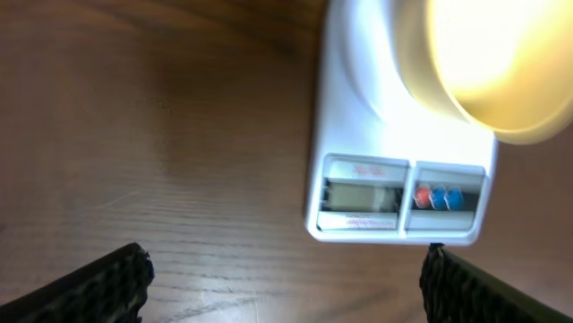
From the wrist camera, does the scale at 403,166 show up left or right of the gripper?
right
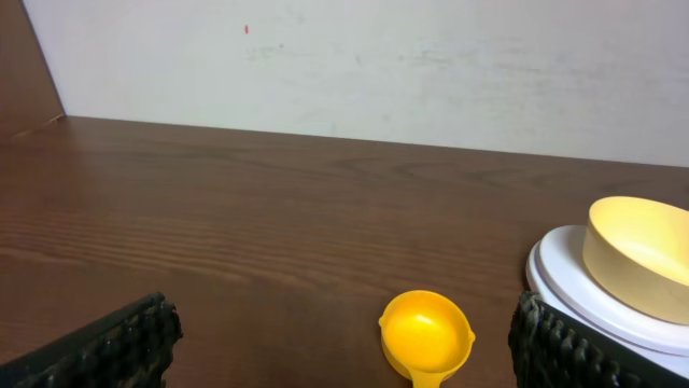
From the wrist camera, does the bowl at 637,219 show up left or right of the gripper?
right
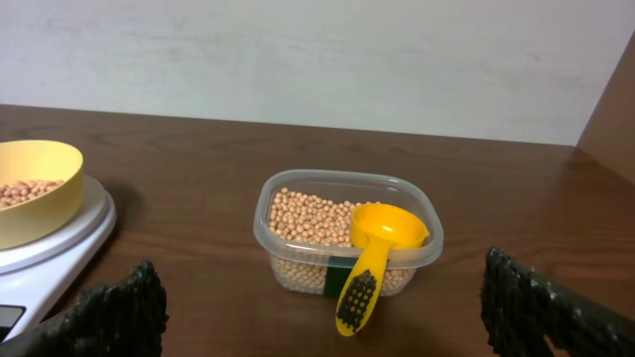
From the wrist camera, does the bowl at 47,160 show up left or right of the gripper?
left
